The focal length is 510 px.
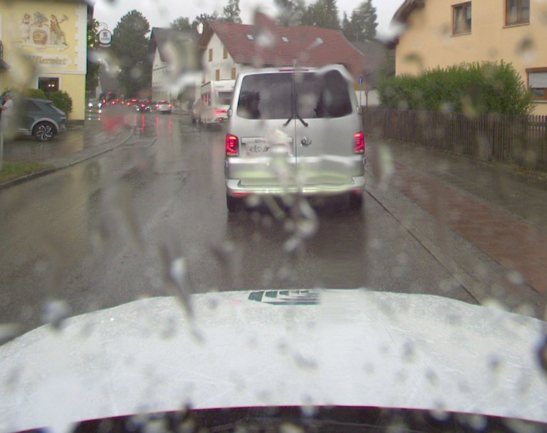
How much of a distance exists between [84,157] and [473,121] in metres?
10.9

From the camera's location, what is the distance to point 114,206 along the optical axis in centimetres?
771

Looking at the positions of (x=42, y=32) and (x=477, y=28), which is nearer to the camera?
(x=477, y=28)

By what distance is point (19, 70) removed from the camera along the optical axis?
24.6 meters

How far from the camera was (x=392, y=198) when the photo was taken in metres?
7.71

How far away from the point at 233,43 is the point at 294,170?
43.4m

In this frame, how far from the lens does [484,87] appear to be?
34.9ft

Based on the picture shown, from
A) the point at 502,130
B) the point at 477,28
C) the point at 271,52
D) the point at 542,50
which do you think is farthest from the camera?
the point at 271,52

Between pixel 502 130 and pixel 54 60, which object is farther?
pixel 54 60

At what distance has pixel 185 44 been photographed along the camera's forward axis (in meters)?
71.1

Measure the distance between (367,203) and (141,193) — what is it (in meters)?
3.95

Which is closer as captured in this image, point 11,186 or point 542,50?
point 11,186

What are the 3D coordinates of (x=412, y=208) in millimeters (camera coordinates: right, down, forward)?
(1698, -124, 6295)

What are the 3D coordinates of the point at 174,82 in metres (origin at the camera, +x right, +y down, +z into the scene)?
(-13.89, -18.35, 68.63)

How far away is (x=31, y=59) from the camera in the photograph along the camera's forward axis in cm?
2476

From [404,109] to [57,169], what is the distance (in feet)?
32.8

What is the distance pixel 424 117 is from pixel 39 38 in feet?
67.0

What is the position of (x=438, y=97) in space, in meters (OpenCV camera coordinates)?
(4.51, -3.19, 13.40)

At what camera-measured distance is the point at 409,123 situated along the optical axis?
1501 cm

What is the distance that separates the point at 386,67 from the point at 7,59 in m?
28.4

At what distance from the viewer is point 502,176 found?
8.92 metres

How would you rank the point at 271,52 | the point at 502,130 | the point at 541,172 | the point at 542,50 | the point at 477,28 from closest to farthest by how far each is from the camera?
the point at 541,172 → the point at 502,130 → the point at 542,50 → the point at 477,28 → the point at 271,52

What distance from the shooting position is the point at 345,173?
250 inches
